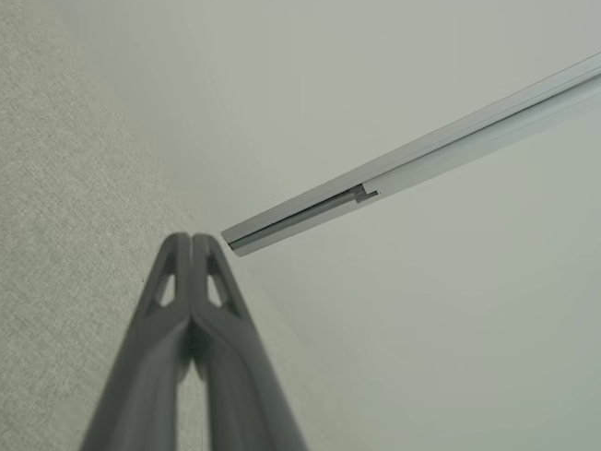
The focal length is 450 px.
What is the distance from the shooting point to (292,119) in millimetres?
697

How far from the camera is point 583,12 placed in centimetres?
64.6

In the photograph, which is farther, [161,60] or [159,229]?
[161,60]

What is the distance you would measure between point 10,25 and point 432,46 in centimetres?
54.9

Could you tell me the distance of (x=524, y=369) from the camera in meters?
0.950

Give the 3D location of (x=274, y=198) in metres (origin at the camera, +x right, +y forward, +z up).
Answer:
(-0.044, 0.765, 0.046)

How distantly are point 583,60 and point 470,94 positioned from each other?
14.3 centimetres

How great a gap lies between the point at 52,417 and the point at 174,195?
246mm

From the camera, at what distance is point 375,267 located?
2.742 feet

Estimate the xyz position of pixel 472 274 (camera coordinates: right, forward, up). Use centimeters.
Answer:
(28.6, 84.4, -8.2)

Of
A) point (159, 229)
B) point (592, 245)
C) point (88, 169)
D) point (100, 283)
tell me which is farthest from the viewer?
point (592, 245)

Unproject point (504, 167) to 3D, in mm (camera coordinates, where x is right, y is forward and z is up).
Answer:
(300, 748, 89)

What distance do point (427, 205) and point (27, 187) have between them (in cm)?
65.7

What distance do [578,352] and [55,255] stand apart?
968 millimetres

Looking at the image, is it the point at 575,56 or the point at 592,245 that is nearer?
the point at 575,56

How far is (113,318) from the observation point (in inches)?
9.24

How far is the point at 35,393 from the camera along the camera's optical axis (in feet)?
0.559

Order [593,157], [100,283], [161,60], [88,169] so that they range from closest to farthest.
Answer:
1. [100,283]
2. [88,169]
3. [161,60]
4. [593,157]

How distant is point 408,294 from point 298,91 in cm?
41.7

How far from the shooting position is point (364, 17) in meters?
0.633

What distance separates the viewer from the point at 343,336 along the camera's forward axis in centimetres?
91.2

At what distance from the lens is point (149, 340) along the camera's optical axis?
7.0 centimetres
